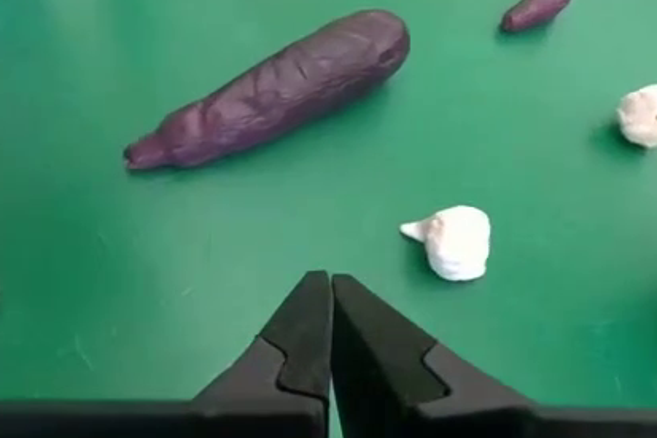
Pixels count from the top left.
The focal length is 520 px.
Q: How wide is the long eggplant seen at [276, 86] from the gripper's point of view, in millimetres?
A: 35
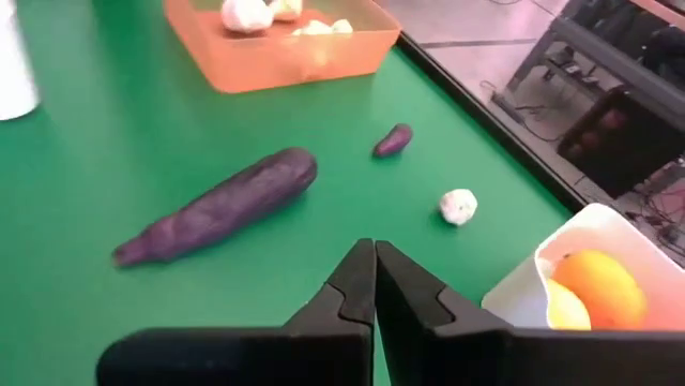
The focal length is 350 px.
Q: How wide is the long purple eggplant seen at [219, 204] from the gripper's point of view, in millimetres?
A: 35
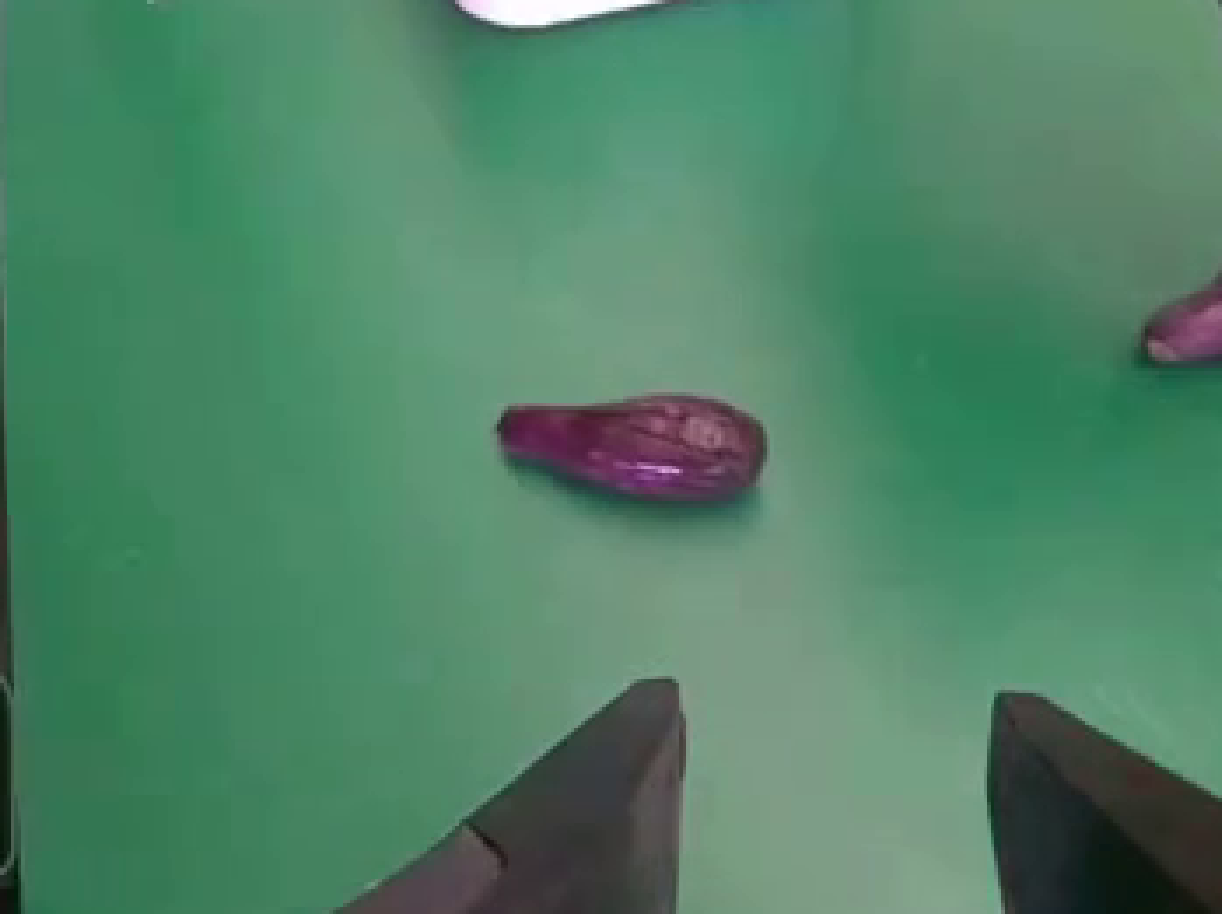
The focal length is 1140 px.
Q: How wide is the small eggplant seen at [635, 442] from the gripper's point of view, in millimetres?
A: 22
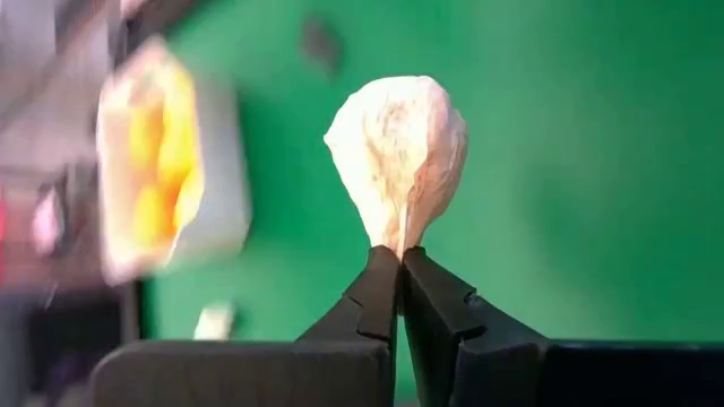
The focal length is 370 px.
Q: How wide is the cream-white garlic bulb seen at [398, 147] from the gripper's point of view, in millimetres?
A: 41
